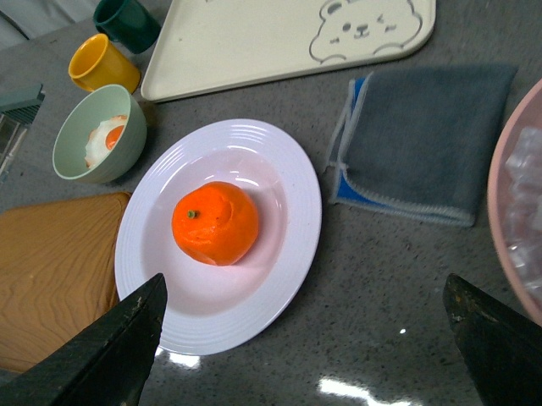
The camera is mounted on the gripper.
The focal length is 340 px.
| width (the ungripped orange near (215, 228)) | 7.1 cm |
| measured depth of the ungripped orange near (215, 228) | 27.0 cm |
